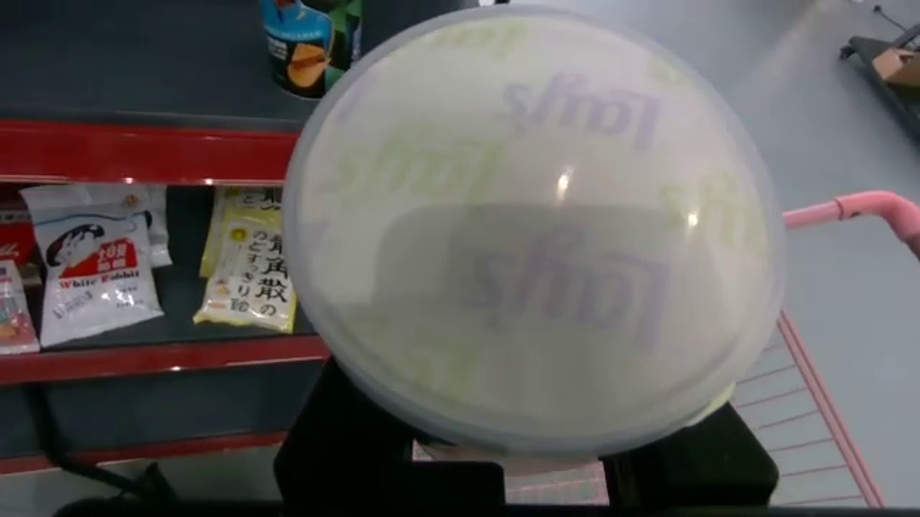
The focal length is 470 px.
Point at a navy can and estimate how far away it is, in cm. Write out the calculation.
Location: (311, 26)
Opposite edges: (268, 48), (358, 48)
Span in the image = 358 - 268 = 90 px
Real span ≈ 5.9 cm
Distance from the camera = focal length · real span / span in the image = 470 · 5.9 / 90 = 30.8 cm
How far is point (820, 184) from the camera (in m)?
1.96
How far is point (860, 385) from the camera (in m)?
1.52
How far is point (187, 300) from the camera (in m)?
0.67
